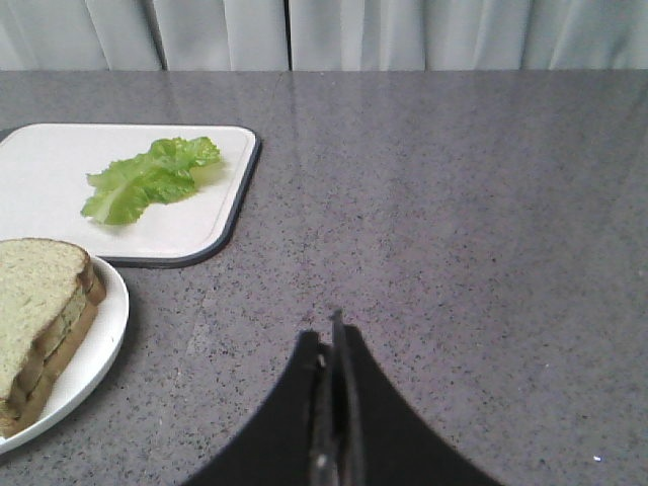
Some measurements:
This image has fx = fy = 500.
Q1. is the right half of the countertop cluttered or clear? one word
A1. clear

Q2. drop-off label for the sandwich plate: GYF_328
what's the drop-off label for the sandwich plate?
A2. GYF_328

Q3. Checking: how far is the bread @ (35, 298) from my camera right now? Reply in plain English.
A3. The bread @ (35, 298) sits about 34.9 centimeters away.

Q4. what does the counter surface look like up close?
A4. dark grey with fine speckles

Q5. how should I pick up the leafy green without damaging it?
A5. pinch gently, low grip force

Q6. What's the depth of point (227, 117) in this frame? Reply in plain English.
A6. Around 63.9 centimeters.

